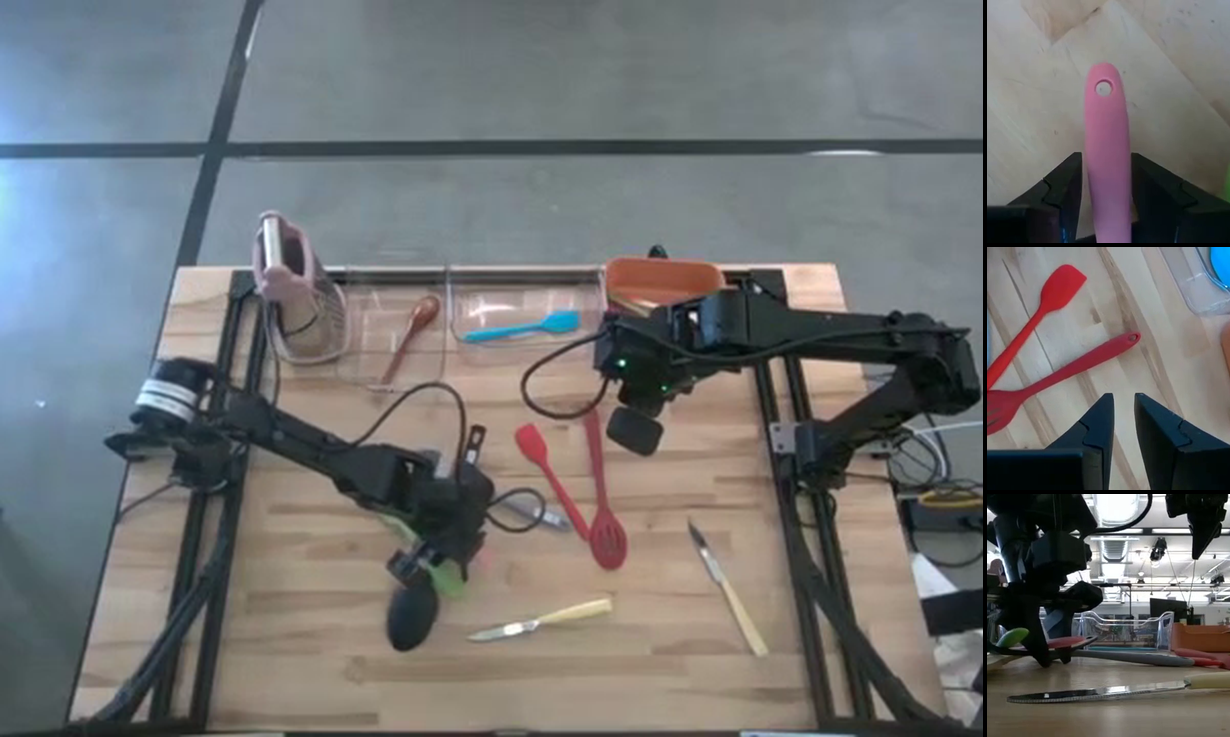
<question>Say the depth of the pink silicone utensil at (1104,135).
1) 0.023 m 2) 0.011 m 3) 0.045 m 4) 0.092 m</question>
<answer>4</answer>
<question>Say the depth of the surface at (1223,132).
1) 0.117 m 2) 1.151 m 3) 0.537 m 4) 0.250 m</question>
<answer>1</answer>
<question>Say the depth of the surface at (1021,39).
1) 0.234 m 2) 0.061 m 3) 0.119 m</question>
<answer>3</answer>
